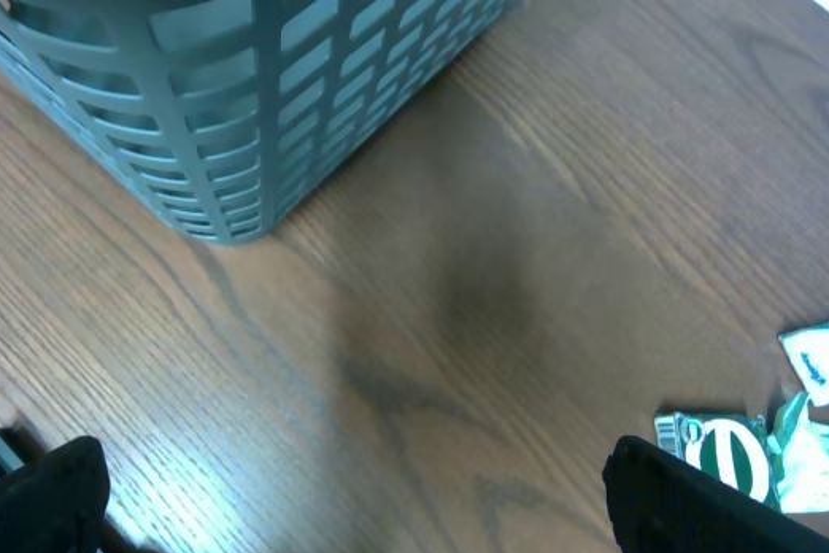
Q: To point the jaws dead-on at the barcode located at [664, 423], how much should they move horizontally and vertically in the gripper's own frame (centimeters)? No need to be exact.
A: right by 21 centimeters, down by 16 centimeters
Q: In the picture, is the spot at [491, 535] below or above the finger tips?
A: below
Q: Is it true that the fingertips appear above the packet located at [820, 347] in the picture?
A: no
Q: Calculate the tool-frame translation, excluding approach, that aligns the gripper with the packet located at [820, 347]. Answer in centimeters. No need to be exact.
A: right by 33 centimeters, down by 12 centimeters
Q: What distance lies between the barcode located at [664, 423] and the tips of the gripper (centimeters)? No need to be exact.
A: 32 centimeters
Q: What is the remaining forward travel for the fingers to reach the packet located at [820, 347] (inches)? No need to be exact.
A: 9 inches
